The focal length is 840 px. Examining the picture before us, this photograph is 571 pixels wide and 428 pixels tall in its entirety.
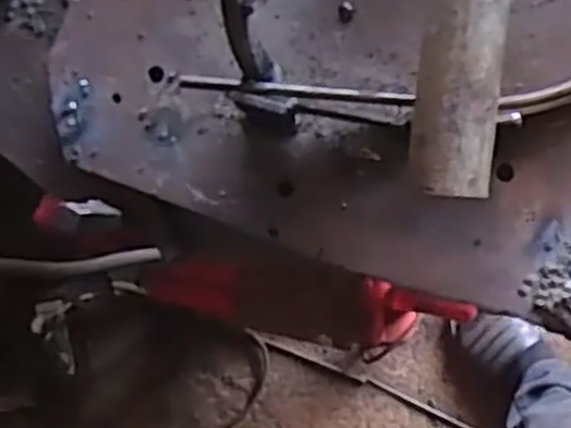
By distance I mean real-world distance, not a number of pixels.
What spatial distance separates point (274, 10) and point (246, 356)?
0.902 m

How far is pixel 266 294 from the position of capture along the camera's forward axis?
1.039 meters

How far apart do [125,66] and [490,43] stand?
0.173 meters

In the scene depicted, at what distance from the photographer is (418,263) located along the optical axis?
36.4cm

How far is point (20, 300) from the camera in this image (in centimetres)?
125.3

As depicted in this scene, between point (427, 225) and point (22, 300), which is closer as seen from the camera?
point (427, 225)

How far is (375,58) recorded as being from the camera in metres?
0.372

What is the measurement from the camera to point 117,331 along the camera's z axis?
123.4 cm

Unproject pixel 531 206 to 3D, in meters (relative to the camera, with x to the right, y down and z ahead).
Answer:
(0.106, -0.003, 0.355)

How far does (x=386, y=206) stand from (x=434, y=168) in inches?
2.34

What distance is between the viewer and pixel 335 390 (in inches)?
47.22

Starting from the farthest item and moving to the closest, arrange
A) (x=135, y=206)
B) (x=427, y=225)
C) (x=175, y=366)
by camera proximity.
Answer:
(x=175, y=366) → (x=135, y=206) → (x=427, y=225)

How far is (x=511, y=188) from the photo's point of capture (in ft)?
1.172

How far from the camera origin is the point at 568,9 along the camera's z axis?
35.1 centimetres

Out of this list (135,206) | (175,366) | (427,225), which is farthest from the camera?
(175,366)

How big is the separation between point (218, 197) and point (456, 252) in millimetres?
110

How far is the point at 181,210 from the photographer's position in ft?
1.294

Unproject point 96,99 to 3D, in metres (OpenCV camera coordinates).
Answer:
(-0.085, -0.053, 0.403)

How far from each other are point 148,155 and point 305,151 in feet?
0.238

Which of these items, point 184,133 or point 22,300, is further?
point 22,300

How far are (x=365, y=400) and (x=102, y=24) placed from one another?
0.878 m

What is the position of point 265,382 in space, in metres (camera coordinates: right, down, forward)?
(-0.026, 0.242, 1.230)

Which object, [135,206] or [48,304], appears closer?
[135,206]
